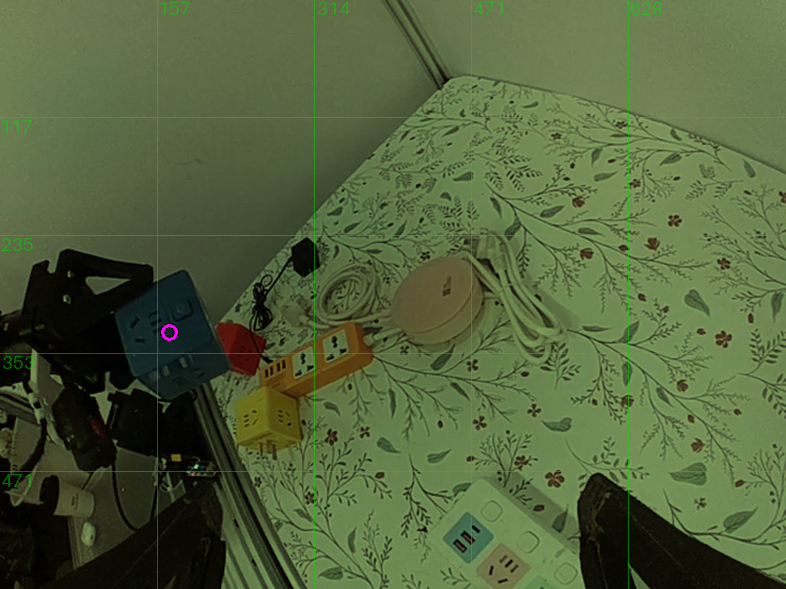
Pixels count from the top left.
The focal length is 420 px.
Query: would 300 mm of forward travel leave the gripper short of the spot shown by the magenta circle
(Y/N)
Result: N.
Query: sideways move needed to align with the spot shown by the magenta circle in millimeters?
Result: Left 140 mm.
